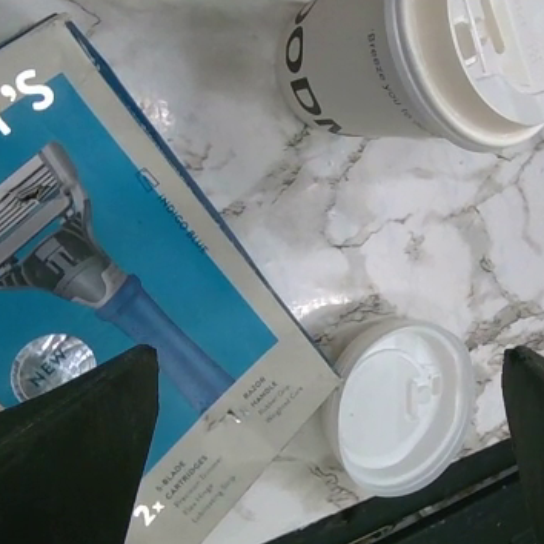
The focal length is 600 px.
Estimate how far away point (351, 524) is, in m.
0.352
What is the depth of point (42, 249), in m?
0.208
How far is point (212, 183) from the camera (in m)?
0.271
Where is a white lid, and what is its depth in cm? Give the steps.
Pixel: (398, 417)
Edges: (374, 492), (423, 324)
Size in pixels = sqrt((423 - 374)^2 + (492 - 324)^2) = 175 px
Actual size: about 9.0 cm
Depth = focal length * actual size / size in pixels = 600 * 9.0 / 175 = 30.9 cm
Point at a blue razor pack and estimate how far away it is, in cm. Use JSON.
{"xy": [39, 240], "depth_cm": 20.7}
